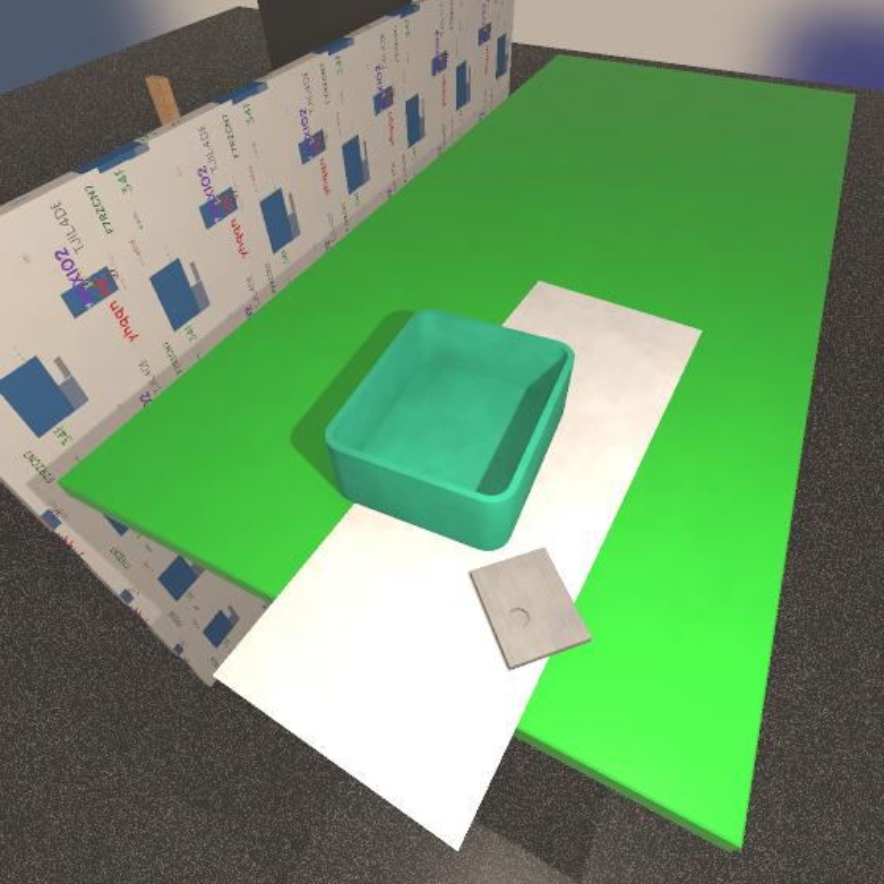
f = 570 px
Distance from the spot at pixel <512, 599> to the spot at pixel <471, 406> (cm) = 24.6
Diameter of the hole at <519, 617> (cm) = 1.8
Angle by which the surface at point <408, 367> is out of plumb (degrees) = 1
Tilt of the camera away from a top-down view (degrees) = 41
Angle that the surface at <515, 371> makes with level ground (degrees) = 90
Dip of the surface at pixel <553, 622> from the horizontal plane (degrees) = 0
